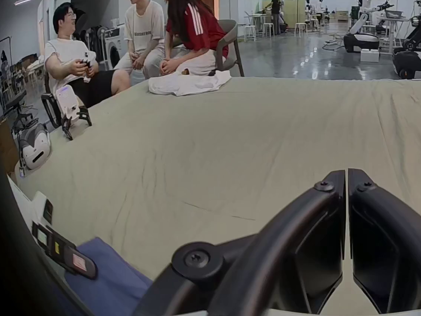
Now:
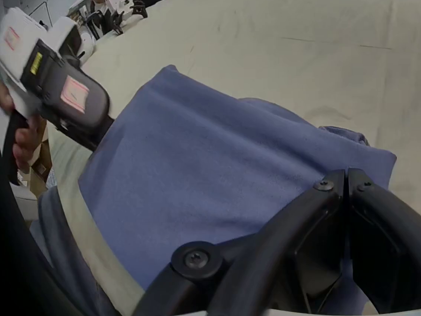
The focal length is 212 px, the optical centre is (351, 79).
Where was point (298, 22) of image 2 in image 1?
[196, 180]
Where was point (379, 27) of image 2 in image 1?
[254, 189]
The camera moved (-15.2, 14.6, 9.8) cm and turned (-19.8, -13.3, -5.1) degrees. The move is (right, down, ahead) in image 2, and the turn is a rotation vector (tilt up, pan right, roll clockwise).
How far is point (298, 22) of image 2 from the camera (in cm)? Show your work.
Same point in image 1: (196, 180)
Lens distortion: too large to triangulate
Estimated depth: about 34.5 cm
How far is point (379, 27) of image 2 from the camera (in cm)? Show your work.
Same point in image 1: (254, 189)
Lens distortion: too large to triangulate
Estimated depth: about 32.8 cm
